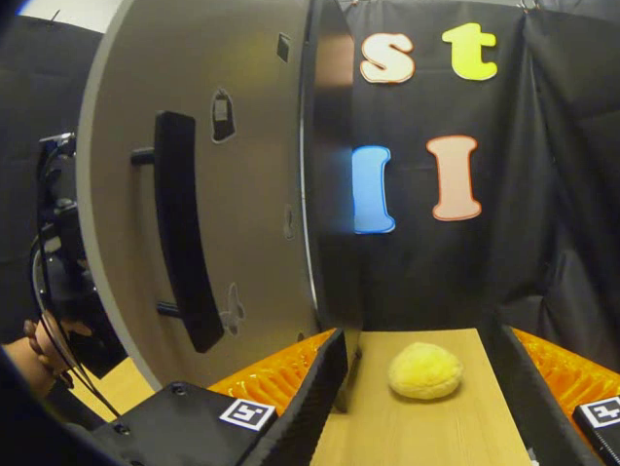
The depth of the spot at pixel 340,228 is 57.4 cm.
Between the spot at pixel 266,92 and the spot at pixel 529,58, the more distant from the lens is the spot at pixel 529,58.
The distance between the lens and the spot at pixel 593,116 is 43.7 cm.
